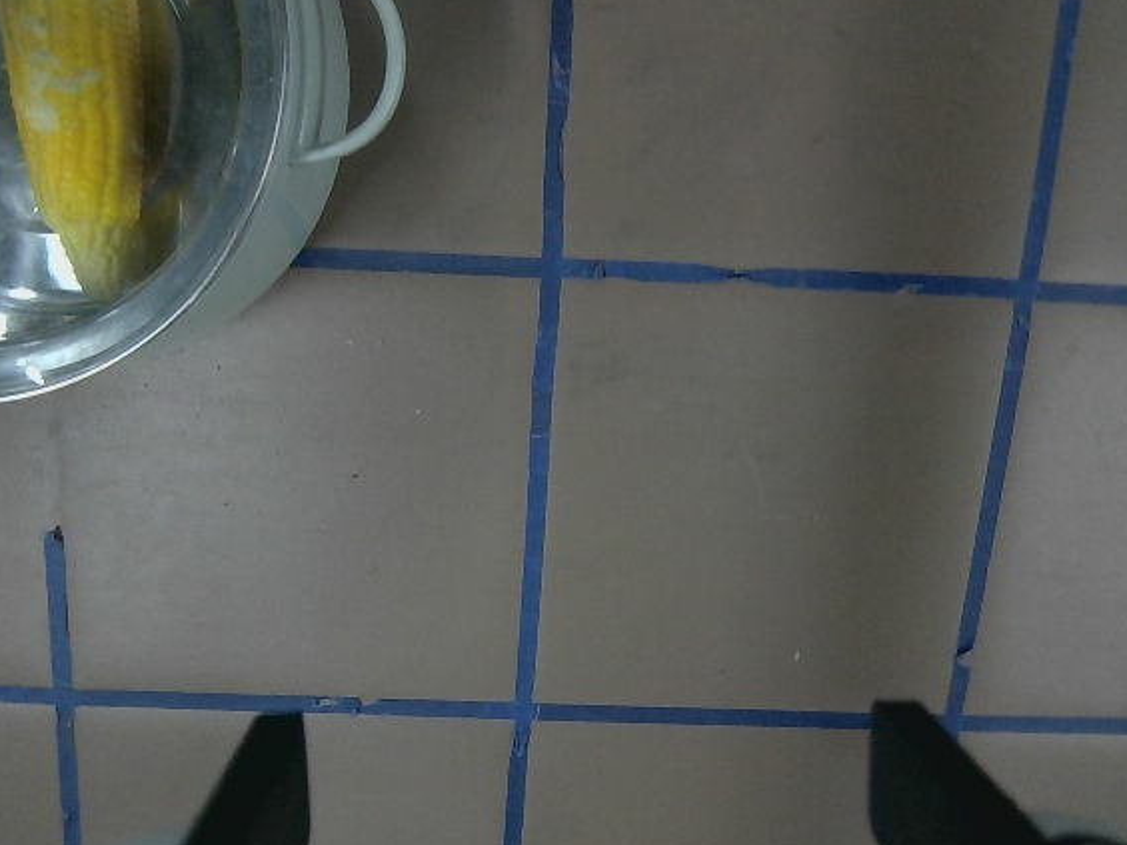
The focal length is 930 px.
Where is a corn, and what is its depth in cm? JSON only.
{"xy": [72, 72], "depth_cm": 33.8}
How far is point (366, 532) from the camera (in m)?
0.48
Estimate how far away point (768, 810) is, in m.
0.52
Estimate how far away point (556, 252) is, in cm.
45.0
